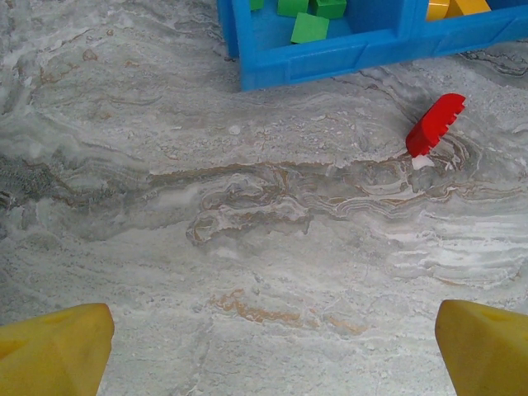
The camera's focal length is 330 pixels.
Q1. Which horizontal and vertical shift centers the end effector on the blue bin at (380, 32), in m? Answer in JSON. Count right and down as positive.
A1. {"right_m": 0.093, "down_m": -0.082}

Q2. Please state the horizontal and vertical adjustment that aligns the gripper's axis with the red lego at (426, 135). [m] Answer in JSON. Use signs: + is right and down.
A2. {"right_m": 0.134, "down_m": 0.000}

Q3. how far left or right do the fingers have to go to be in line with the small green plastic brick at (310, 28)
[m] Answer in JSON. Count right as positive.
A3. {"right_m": 0.036}

